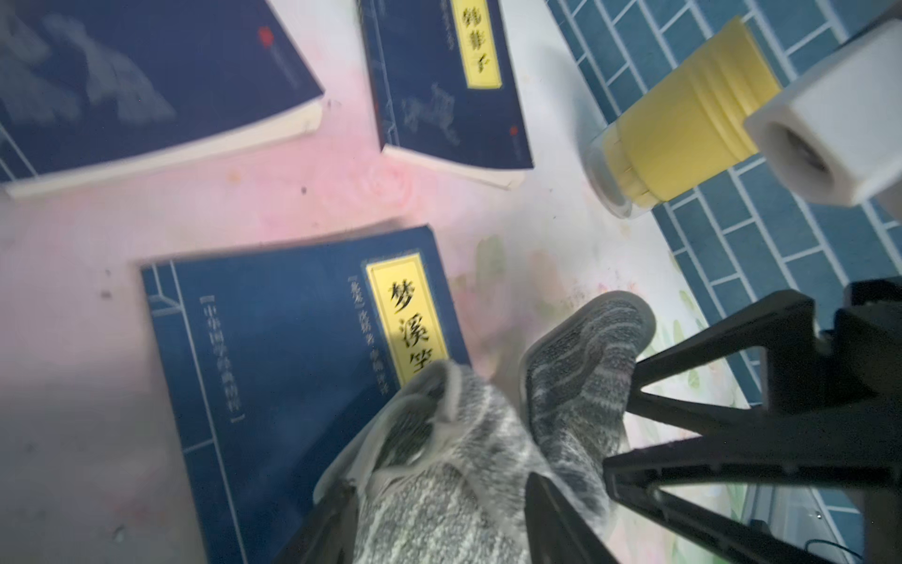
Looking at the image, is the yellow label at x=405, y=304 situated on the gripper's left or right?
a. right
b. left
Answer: b
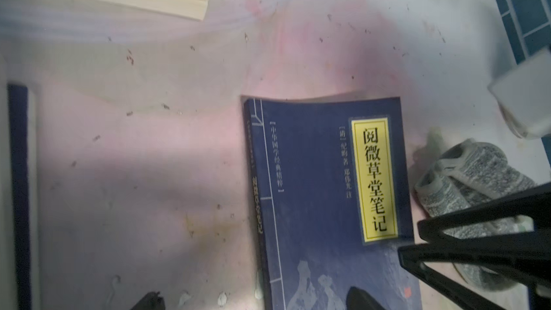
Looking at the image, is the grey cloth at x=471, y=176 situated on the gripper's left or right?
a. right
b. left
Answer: a
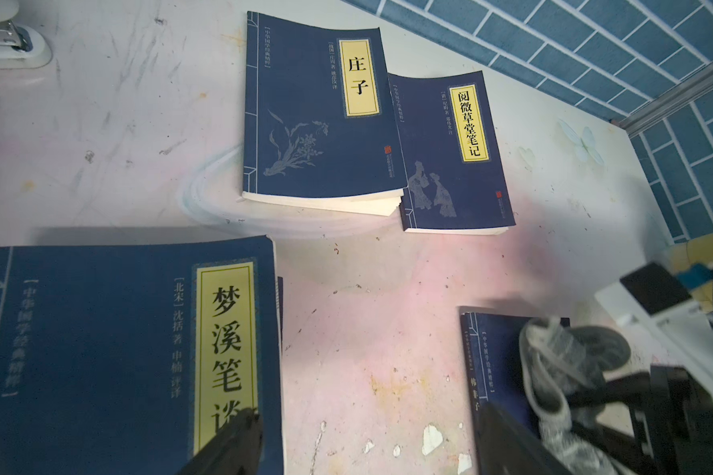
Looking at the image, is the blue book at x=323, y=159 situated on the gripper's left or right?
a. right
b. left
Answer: b
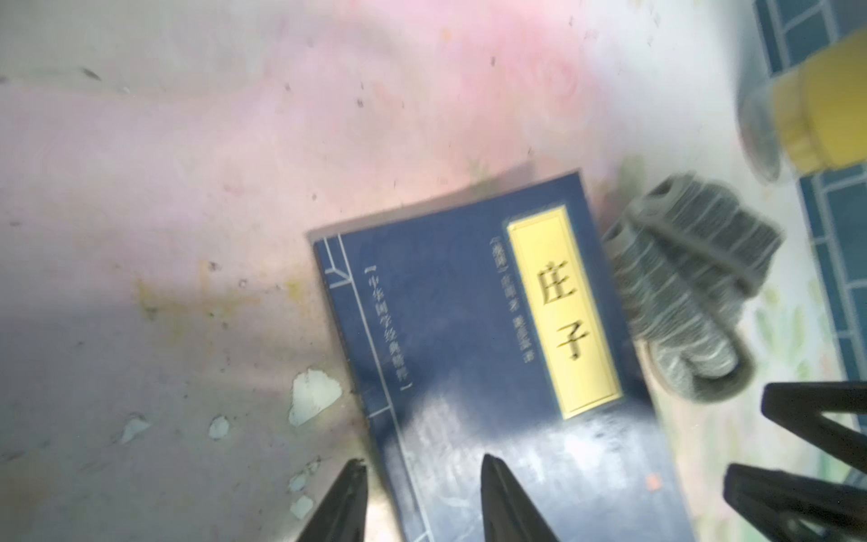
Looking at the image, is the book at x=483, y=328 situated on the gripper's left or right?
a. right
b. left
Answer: a
